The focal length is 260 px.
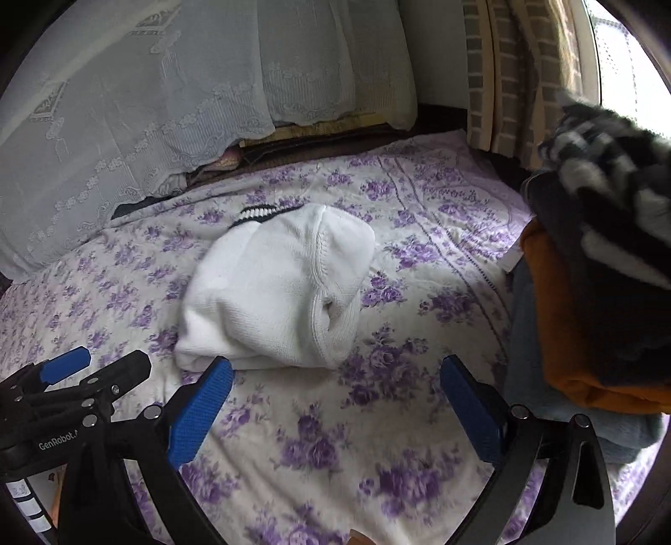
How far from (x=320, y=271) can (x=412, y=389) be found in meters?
0.124

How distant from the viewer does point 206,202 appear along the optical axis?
1.518 ft

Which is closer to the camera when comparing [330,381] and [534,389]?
[534,389]

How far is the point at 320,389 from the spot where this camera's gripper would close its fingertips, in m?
0.078

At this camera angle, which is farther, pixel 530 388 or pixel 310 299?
pixel 310 299

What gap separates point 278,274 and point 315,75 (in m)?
0.600

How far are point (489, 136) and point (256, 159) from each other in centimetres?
58.6

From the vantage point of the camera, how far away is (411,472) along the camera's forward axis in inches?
5.20

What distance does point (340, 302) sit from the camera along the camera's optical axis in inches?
7.82

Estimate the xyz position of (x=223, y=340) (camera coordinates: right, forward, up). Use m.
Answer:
(-0.097, 0.200, -0.046)

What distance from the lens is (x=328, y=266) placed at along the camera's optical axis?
0.232 m

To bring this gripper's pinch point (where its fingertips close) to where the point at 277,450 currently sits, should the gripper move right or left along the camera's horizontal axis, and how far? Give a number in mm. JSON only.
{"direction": "left", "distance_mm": 45}

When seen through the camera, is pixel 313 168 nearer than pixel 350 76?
Yes

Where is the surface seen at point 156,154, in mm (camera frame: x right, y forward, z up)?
(-513, 526, 373)

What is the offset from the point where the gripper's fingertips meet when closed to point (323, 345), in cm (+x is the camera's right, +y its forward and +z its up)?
(-1.1, 4.6, -0.5)

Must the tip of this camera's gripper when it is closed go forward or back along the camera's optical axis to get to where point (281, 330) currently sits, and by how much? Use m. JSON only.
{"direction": "forward", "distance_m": 0.065}

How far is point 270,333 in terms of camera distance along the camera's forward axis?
7.47 inches

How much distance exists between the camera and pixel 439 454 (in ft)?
0.453

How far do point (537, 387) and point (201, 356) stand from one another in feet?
0.841

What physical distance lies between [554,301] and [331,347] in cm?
16.4

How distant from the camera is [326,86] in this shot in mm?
542

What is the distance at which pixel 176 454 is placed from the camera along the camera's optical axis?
0.183 ft

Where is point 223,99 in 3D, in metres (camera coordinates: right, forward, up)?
(-0.293, 0.487, 0.478)

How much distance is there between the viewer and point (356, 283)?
21.9cm

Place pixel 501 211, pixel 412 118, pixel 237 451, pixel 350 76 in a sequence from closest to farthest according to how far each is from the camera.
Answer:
pixel 237 451 → pixel 501 211 → pixel 350 76 → pixel 412 118

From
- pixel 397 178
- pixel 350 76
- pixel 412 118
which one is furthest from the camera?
pixel 412 118

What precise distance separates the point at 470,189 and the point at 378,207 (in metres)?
0.183
